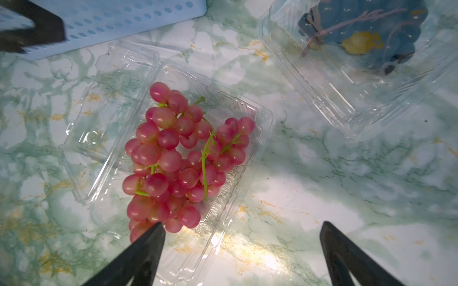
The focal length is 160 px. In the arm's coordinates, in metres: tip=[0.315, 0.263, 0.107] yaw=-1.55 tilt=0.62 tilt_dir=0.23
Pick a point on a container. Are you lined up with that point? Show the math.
Container: pixel (365, 55)
Going straight down, the gripper lands at: (250, 198)
Error right in the image ≈ 0.133 m
Error up in the image ≈ 0.154 m
Image right, in the arm's axes = (cos(yaw), sin(yaw)) = (cos(-1.55), sin(-1.55)) = (0.021, -1.000)
Image up, in the arm's axes = (-sin(yaw), cos(yaw)) = (1.000, 0.021)
Move = error right × image right + error up × image up = 0.133 × (0.021, -1.000) + 0.154 × (1.000, 0.021) = (0.157, -0.130) m
Target = tip + move = (0.315, 0.263) + (0.157, -0.130) = (0.472, 0.133) m
Distance to move = √(0.157² + (-0.130)²) = 0.204 m
Lined up (within 0.02 m)? 0.204 ≥ 0.02, so no
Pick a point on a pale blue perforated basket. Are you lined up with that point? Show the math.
Pale blue perforated basket: pixel (99, 21)
Going straight down, the gripper lands at: (250, 198)
Error right in the image ≈ -0.202 m
Error up in the image ≈ 0.214 m
Image right, in the arm's axes = (cos(yaw), sin(yaw)) = (cos(-1.55), sin(-1.55)) = (0.021, -1.000)
Image up, in the arm's axes = (-sin(yaw), cos(yaw)) = (1.000, 0.021)
Move = error right × image right + error up × image up = -0.202 × (0.021, -1.000) + 0.214 × (1.000, 0.021) = (0.210, 0.206) m
Target = tip + move = (0.315, 0.263) + (0.210, 0.206) = (0.525, 0.469) m
Distance to move = √(0.210² + 0.206²) = 0.294 m
Lined up (within 0.02 m)? 0.294 ≥ 0.02, so no
